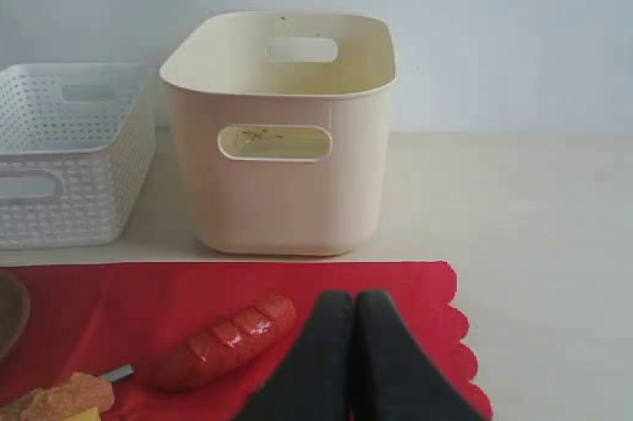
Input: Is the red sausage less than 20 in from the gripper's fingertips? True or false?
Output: true
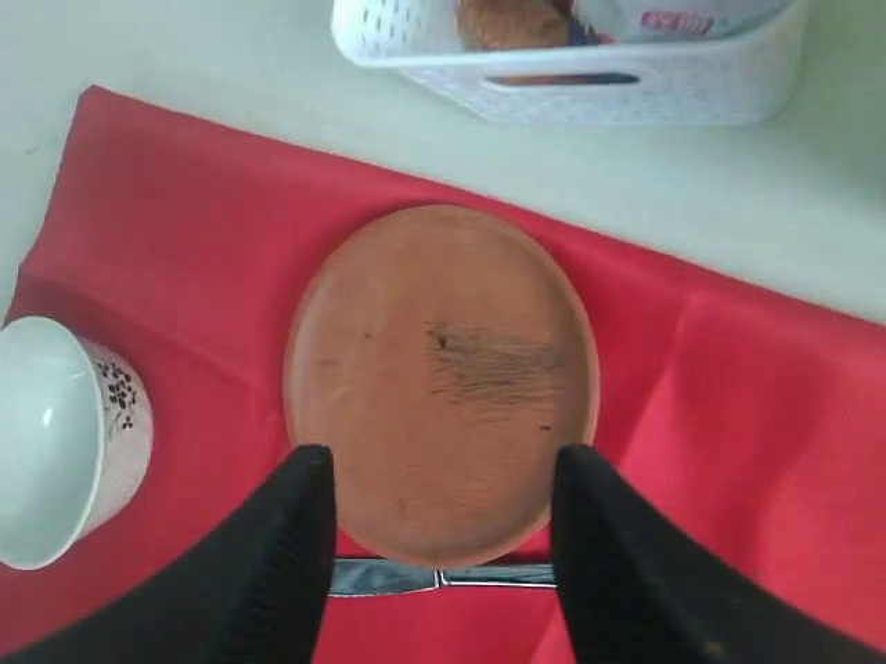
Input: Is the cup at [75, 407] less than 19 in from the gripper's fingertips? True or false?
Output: true
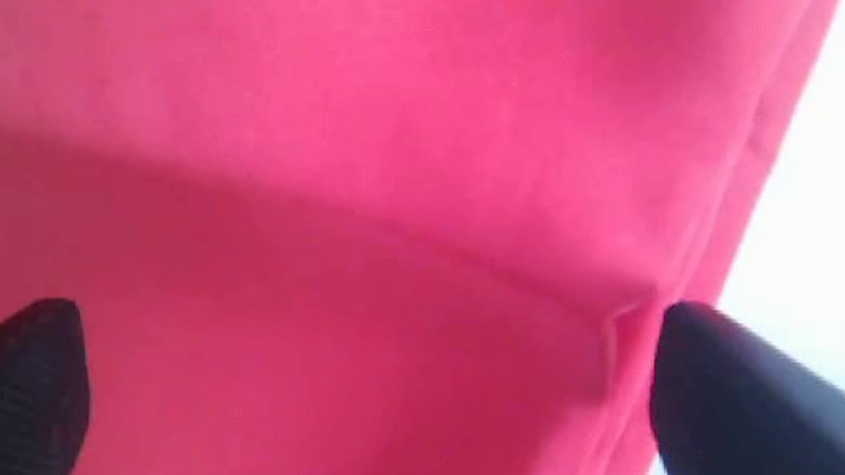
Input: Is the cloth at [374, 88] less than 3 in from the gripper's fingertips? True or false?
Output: true
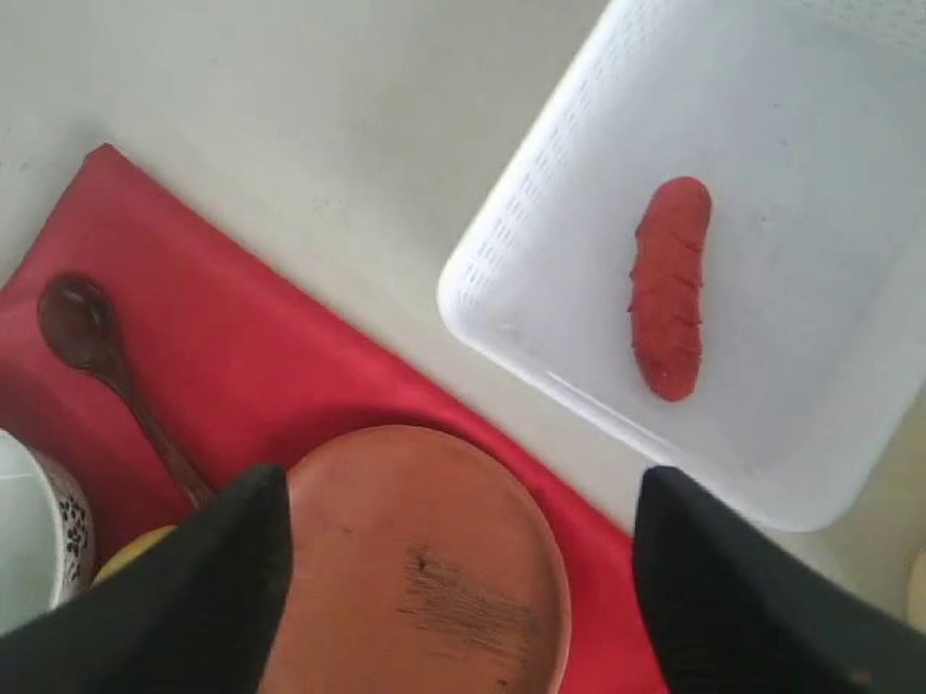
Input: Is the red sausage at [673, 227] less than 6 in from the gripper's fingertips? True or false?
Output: false
